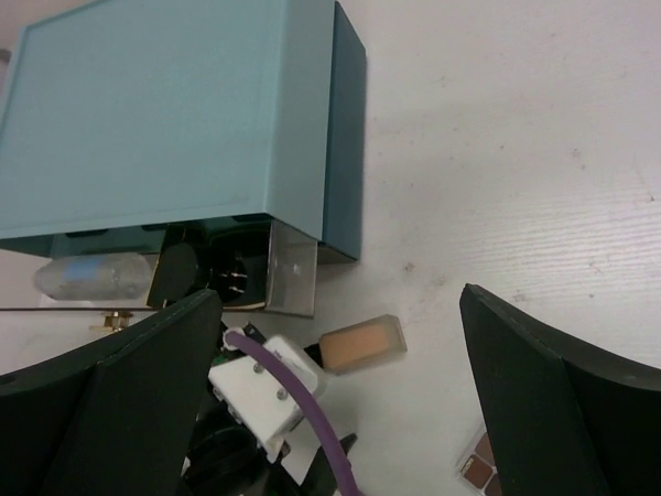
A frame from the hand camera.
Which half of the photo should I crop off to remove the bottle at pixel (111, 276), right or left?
left
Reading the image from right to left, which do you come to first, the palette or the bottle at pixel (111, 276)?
the palette
